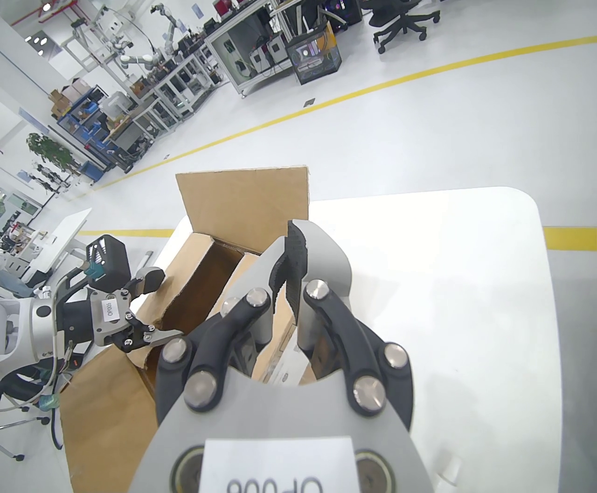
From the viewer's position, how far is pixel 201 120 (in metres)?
3.727

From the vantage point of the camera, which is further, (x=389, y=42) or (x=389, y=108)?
(x=389, y=42)

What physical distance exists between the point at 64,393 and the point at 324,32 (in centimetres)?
309.6

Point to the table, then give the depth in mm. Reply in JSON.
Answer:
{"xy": [443, 280], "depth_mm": 330}

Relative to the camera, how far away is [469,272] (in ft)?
1.036

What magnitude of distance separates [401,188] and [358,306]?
105.7cm

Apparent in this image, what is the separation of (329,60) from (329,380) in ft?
10.071

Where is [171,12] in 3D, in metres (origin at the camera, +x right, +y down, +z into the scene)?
(-2.259, -4.274, 3.929)

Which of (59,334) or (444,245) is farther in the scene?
(444,245)

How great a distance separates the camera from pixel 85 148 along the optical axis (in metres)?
4.117

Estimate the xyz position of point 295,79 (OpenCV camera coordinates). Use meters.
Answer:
(0.063, -2.032, 2.835)

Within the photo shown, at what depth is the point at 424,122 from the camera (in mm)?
1396

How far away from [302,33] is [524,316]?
128.07 inches

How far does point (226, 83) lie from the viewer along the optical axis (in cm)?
426.7

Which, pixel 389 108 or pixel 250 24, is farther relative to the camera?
pixel 250 24

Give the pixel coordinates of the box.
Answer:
(243, 195)

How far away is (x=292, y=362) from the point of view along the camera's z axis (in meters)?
0.374

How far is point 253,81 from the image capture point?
3.109m

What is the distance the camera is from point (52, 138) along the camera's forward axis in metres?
3.929
